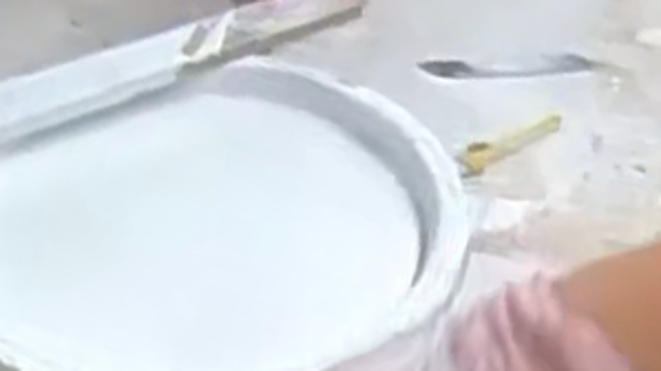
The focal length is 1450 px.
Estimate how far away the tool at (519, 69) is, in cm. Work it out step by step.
Edge pixels: (419, 70), (599, 63)
Actual span parallel to the image plane ≈ 11.0 cm
Span in pixels = sqrt((599 - 419)^2 + (70 - 63)^2) = 180 px
Distance from the camera = focal length * actual span / span in pixels = 1450 * 11.0 / 180 = 88.6 cm
